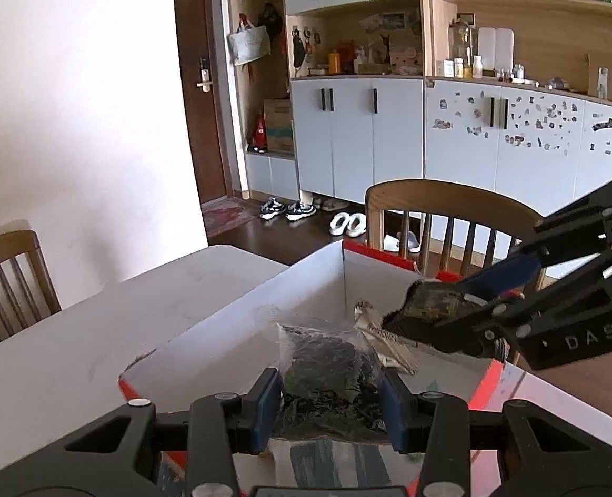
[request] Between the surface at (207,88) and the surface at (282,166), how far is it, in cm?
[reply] 96.3 cm
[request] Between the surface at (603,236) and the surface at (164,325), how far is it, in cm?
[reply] 50.4 cm
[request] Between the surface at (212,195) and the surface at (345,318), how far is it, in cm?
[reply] 304.6 cm
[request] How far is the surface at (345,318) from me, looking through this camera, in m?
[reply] 0.478 m
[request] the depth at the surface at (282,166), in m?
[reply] 2.924 m
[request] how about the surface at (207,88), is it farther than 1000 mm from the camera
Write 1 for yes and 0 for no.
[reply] 1
